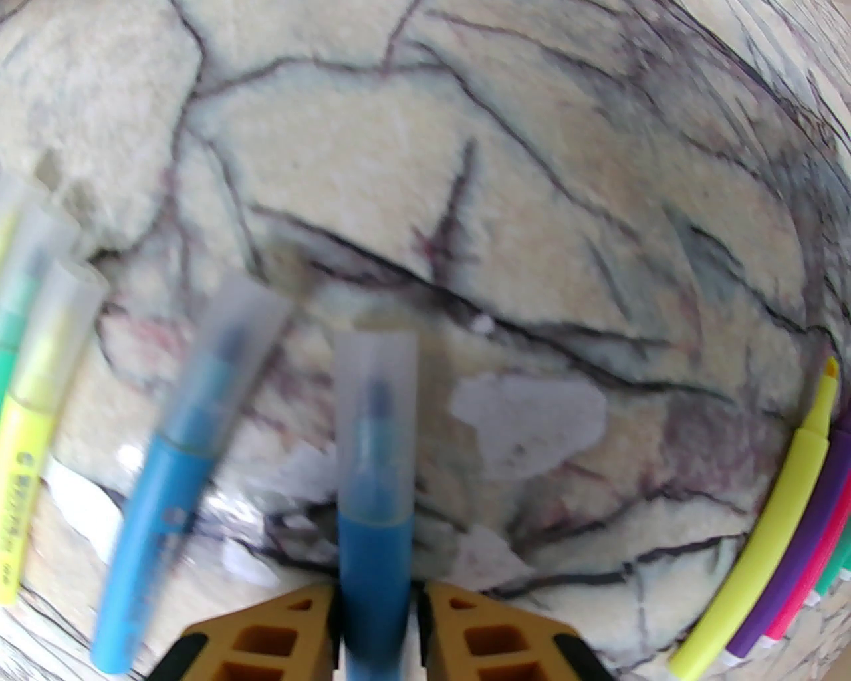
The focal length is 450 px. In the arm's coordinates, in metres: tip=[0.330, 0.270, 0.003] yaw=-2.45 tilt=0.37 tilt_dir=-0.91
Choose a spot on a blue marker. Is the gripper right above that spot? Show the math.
Blue marker: at (373, 551)
Where the gripper would land: (393, 566)
Offset right in the image ≈ -0.004 m
Offset up in the image ≈ 0.011 m
Image right, in the arm's axes = (cos(yaw), sin(yaw)) = (cos(-2.45), sin(-2.45)) = (-0.770, -0.638)
Image up, in the arm's axes = (-sin(yaw), cos(yaw)) = (0.638, -0.770)
Move = offset right × image right + offset up × image up = -0.004 × (-0.770, -0.638) + 0.011 × (0.638, -0.770) = (0.010, -0.006) m
Goal = tip + move = (0.330, 0.270) + (0.010, -0.006) = (0.340, 0.264) m
Length of the move = √(0.010² + (-0.006)²) = 0.012 m
Lined up (within 0.02 m)? 0.012 < 0.02, so yes
